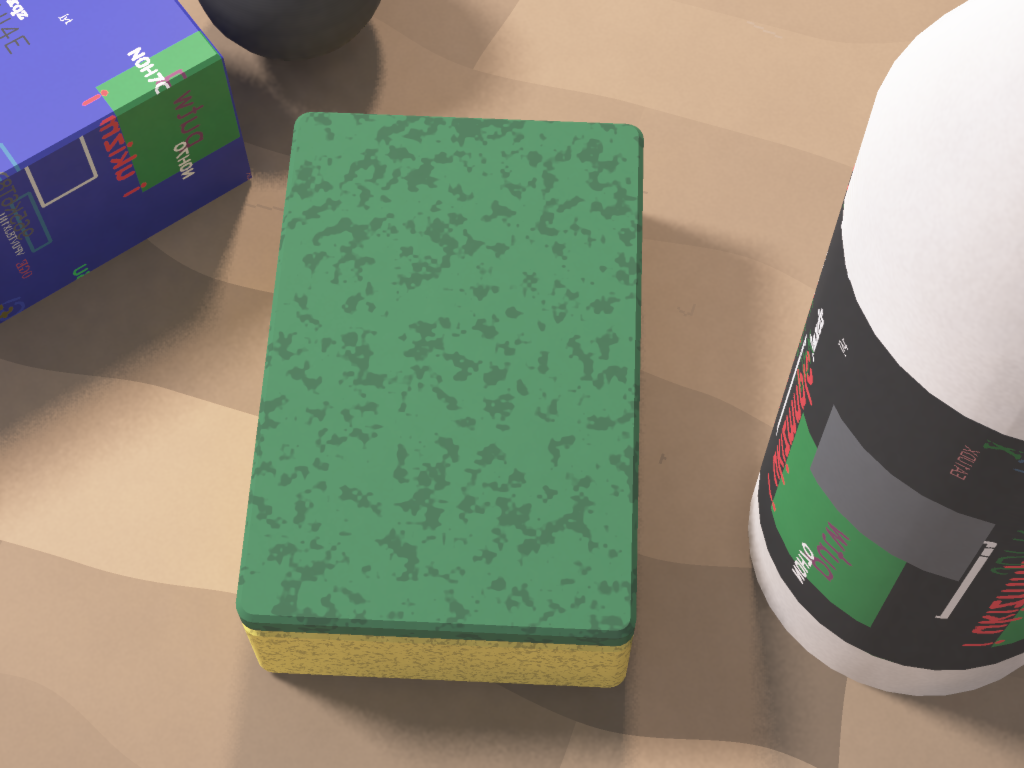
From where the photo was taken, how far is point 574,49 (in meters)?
0.369

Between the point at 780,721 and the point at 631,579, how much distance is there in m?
0.043

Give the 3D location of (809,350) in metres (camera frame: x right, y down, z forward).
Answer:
(0.043, -0.005, 0.254)

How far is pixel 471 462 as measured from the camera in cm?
29.4

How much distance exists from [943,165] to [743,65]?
0.564 ft

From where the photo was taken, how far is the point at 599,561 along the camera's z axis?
0.939ft

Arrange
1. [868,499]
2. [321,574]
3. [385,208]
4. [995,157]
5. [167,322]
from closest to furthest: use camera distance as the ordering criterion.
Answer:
[995,157], [868,499], [321,574], [385,208], [167,322]

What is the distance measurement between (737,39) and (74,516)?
0.167 meters

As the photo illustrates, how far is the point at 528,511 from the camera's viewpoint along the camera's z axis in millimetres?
290

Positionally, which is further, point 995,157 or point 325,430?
point 325,430

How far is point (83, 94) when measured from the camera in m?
0.314

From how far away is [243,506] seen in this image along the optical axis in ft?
1.059

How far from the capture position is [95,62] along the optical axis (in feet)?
1.040

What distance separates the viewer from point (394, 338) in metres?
0.305

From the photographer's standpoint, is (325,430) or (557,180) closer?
(325,430)

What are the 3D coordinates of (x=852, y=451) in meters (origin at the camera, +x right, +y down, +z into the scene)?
(0.048, 0.009, 0.247)

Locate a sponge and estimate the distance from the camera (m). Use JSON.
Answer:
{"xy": [451, 404], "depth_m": 0.299}

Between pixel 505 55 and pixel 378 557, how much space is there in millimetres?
128
